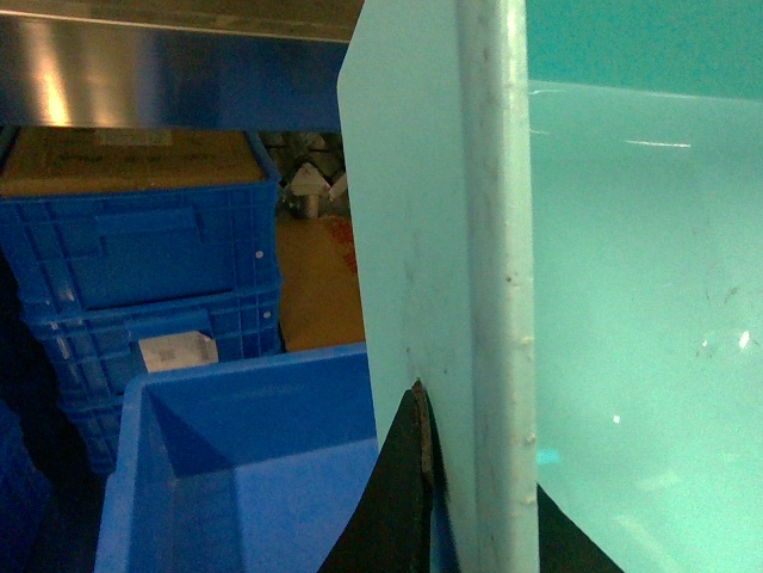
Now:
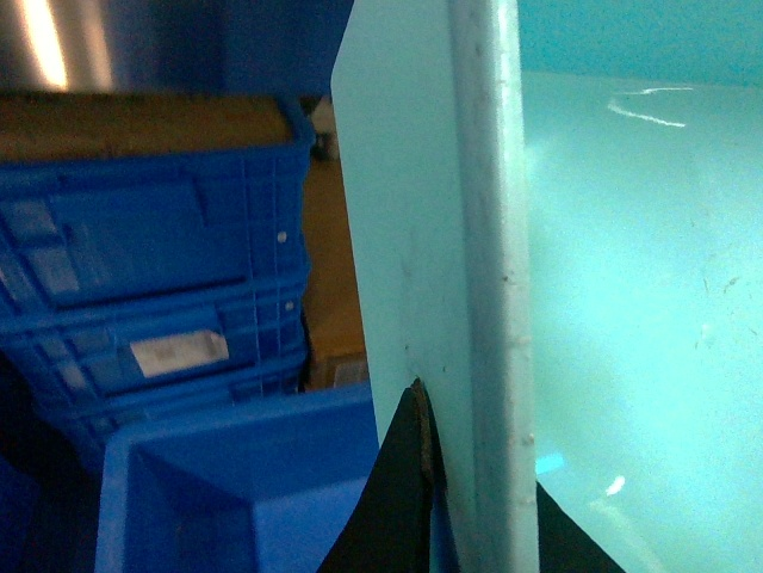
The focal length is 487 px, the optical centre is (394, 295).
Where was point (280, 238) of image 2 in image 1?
[258, 255]
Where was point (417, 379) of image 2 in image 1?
on the gripper
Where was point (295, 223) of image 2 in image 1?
[268, 242]
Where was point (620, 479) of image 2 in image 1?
hidden
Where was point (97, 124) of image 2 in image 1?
[127, 173]
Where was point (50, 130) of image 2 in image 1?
[95, 176]
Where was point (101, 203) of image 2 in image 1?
[128, 222]
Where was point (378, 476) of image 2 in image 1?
on the gripper
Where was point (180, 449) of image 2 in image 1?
[178, 393]
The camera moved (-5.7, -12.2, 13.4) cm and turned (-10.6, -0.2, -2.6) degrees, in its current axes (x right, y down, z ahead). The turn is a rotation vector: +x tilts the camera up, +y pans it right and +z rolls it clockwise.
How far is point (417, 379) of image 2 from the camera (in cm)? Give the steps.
In image 1: it moves with the camera, so can't triangulate
Depth by eye ≈ 9.3 cm
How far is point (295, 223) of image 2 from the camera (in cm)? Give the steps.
In image 1: (268, 242)
Lens distortion: small
With the camera's turn undone = (268, 242) rotated by (10.6, 0.2, 2.6) degrees = (270, 142)
Shift in y = 142 - 223 = -81 px
Pixels from centre = 142 - 295 = -153 px
Depth = (focal length * move down - pixels from centre * move ahead) / shift = (487 * (-12.2) - (-153) * 13.4) / (-81) = (-5941.4 - (-2050.2)) / (-81) = -3891.2 / (-81) = 48.0 cm
